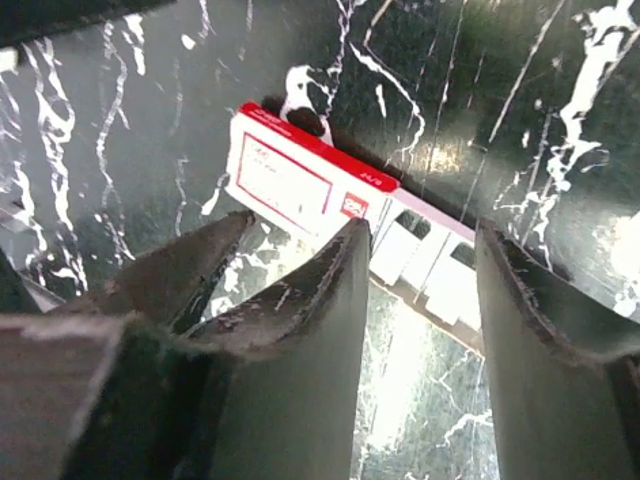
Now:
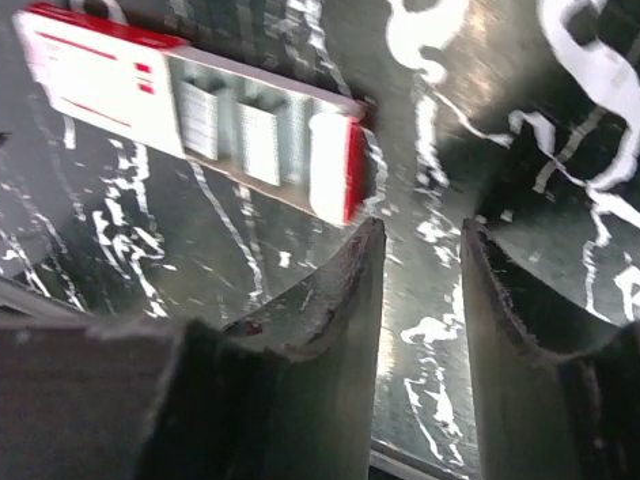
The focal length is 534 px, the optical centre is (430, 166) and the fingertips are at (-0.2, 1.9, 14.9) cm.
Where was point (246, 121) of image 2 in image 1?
[442, 267]
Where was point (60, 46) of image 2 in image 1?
[269, 153]
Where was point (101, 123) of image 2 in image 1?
[265, 213]
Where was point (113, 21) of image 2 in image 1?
[324, 141]
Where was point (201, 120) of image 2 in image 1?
[396, 254]
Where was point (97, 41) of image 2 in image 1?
[312, 161]
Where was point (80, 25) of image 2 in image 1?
[297, 142]
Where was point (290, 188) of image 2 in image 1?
[464, 328]
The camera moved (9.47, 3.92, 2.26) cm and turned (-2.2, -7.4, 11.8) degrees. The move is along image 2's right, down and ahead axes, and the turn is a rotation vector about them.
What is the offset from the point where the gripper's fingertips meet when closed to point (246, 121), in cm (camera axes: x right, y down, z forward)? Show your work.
In image 1: (442, 267)
Lens distortion: small
Corrected for the turn = (442, 267) rotated by (2.2, 7.4, -11.8) degrees = (529, 236)
Parallax in x = 529 - 246 = 283 px
Pixels from centre = 529 - 430 = 99 px
Depth = (focal length × move right - pixels from centre × move ahead) / parallax = (534 × 9.47 - 99 × 2.26) / 283 = (5056.98 - 223.74) / 283 = 4833.24 / 283 = 17.1 cm
Right of the camera = (x - centre x) × depth / focal length = (246 - 430) × 17.1 / 534 = -5.9 cm
Down from the camera = (y - centre y) × depth / focal length = (121 - 166) × 17.1 / 534 = -1.4 cm
From the fingertips = (right, down, depth) - fingertips = (-5.9, -1.4, 17.1) - (-0.2, 1.9, 14.9) = (-5.7, -3.3, 2.2) cm
Is that point where the fingertips would close? no
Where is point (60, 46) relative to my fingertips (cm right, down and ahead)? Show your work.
In image 1: (269, 153)
Lens distortion: small
Corrected for the turn = (269, 153) rotated by (2.2, 7.4, -11.8) degrees = (340, 159)
Parallax in x = 340 - 60 = 280 px
Pixels from centre = 340 - 430 = -90 px
Depth = (focal length × move right - pixels from centre × move ahead) / parallax = (534 × 9.47 - (-90) × 2.26) / 280 = (5056.98 - (-203.4)) / 280 = 5260.38 / 280 = 18.8 cm
Right of the camera ≈ -13.2 cm
Down from the camera ≈ -4.3 cm
From the fingertips = (right, down, depth) - fingertips = (-13.2, -4.3, 18.8) - (-0.2, 1.9, 14.9) = (-13.0, -6.2, 3.9) cm
Is that point where the fingertips would close? no
